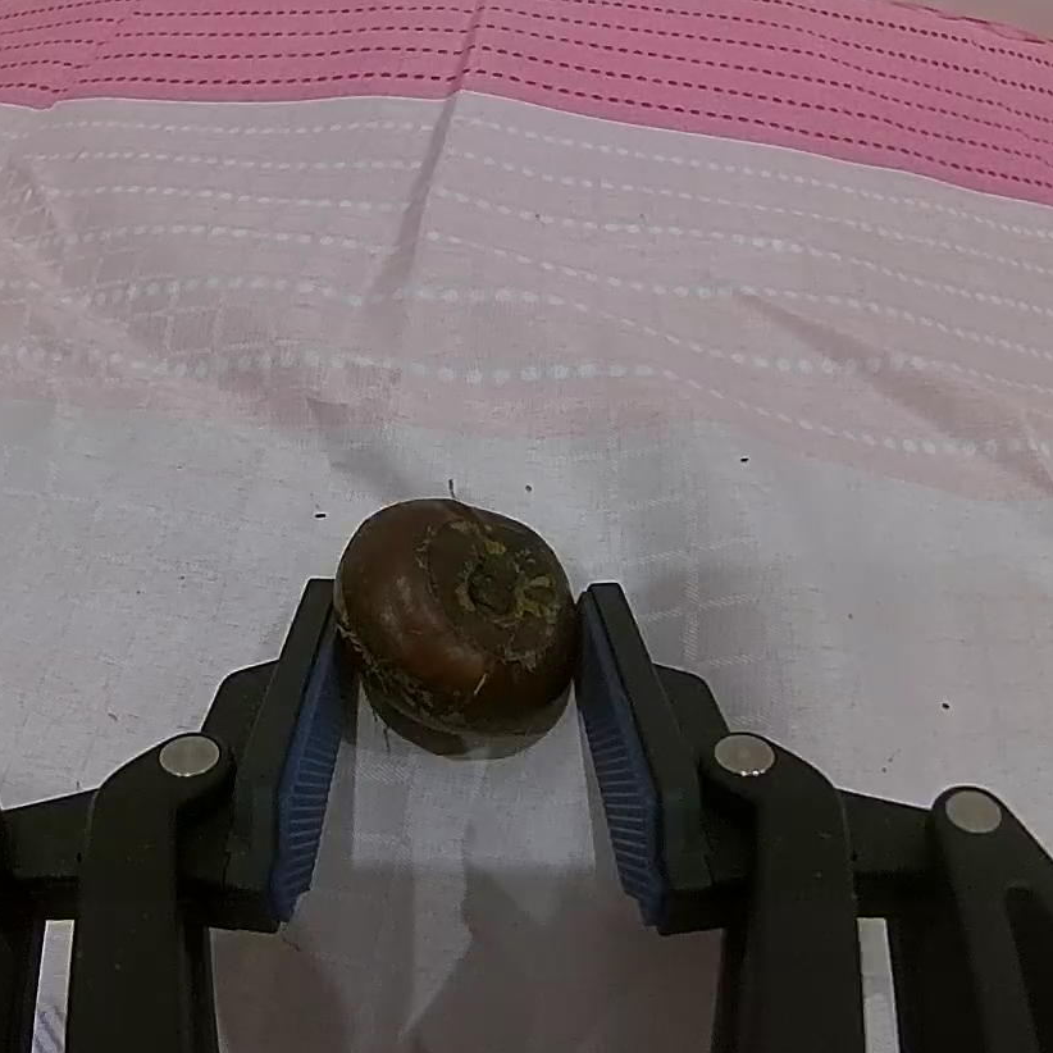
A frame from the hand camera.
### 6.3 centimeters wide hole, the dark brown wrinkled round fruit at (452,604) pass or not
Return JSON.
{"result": true}

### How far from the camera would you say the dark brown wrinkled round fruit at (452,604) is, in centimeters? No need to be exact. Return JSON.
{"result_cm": 10}

